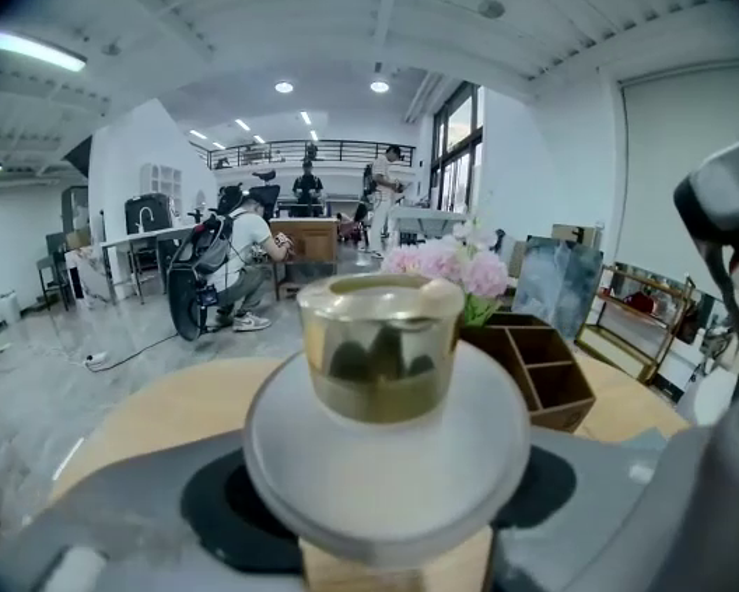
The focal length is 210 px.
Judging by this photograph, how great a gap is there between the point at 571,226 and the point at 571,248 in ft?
1.924

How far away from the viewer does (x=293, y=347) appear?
119.2 centimetres

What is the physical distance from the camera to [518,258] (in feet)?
6.981

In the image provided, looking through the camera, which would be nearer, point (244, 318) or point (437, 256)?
point (437, 256)

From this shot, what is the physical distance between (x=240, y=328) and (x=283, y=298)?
0.678 m

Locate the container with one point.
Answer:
[384,368]

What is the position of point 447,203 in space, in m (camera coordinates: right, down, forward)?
(1.814, -2.219, 4.639)

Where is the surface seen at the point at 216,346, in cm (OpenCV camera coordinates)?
(-94.2, 29.4, 112.1)

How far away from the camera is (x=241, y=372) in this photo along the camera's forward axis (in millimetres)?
293

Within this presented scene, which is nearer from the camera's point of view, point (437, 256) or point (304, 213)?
point (437, 256)

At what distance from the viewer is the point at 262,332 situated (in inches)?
52.40

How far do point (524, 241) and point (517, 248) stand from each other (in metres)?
0.145

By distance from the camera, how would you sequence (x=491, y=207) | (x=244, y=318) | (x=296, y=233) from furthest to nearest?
(x=491, y=207) > (x=296, y=233) > (x=244, y=318)

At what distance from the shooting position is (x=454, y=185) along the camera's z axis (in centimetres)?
429.1

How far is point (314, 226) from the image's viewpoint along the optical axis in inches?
68.03

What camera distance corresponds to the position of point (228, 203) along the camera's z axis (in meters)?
2.501

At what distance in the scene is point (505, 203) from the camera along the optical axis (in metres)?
2.451

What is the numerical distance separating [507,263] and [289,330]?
8.160 ft
